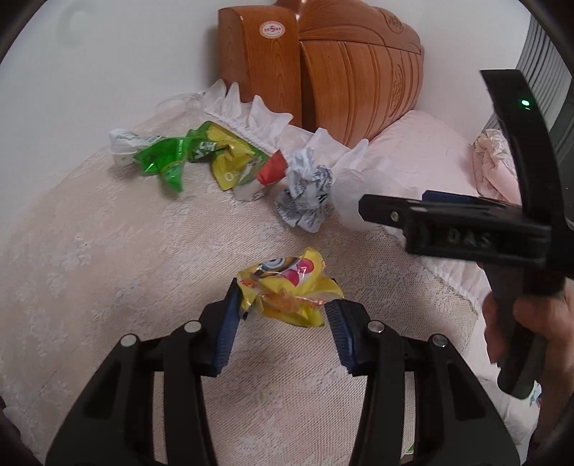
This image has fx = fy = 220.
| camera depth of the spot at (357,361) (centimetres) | 6.1 |
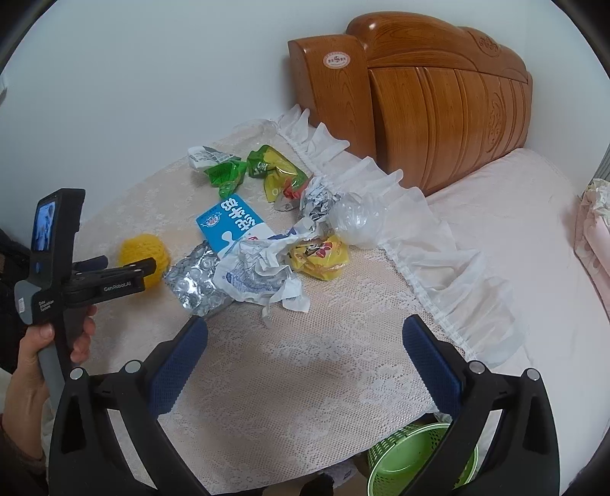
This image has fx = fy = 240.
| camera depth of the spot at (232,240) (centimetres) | 24.2 |
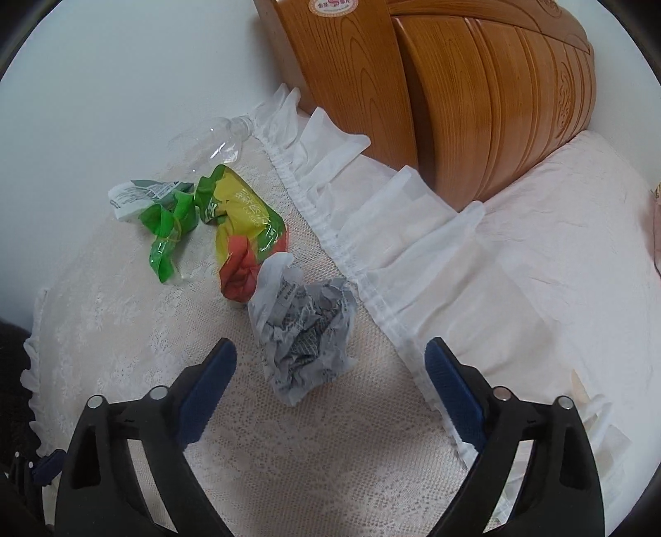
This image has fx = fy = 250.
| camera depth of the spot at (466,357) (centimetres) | 11.8 |
